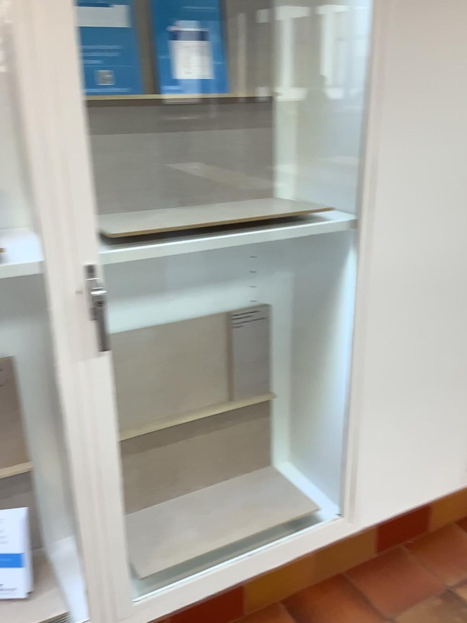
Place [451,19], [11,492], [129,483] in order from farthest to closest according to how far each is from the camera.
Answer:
1. [129,483]
2. [11,492]
3. [451,19]

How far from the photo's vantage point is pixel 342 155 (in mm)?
1818

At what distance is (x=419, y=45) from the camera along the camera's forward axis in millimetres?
1602

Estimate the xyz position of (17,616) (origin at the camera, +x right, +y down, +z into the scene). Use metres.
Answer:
(-0.54, 0.77, 1.58)

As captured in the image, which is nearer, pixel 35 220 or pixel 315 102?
pixel 35 220

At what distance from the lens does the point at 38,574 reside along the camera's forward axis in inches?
67.4

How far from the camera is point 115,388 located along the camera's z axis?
187 centimetres

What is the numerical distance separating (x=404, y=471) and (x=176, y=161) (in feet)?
4.14

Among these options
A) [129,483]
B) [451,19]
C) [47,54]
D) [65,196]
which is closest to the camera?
[47,54]

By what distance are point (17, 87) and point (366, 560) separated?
5.67 ft

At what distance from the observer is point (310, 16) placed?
1.76m

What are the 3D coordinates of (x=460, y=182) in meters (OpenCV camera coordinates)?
(0.65, -0.37, 1.79)

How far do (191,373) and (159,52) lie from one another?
36.9 inches

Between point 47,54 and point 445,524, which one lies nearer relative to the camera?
point 47,54

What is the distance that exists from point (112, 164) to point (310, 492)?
1.20 meters

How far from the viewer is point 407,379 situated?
1960mm

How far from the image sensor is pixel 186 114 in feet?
5.60

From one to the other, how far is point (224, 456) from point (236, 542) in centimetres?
32

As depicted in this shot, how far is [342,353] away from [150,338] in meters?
0.57

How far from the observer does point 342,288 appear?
1809 mm

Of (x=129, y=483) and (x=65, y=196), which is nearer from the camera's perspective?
(x=65, y=196)

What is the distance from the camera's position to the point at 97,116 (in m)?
1.61

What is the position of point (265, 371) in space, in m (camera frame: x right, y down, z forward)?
(0.11, 0.20, 2.15)
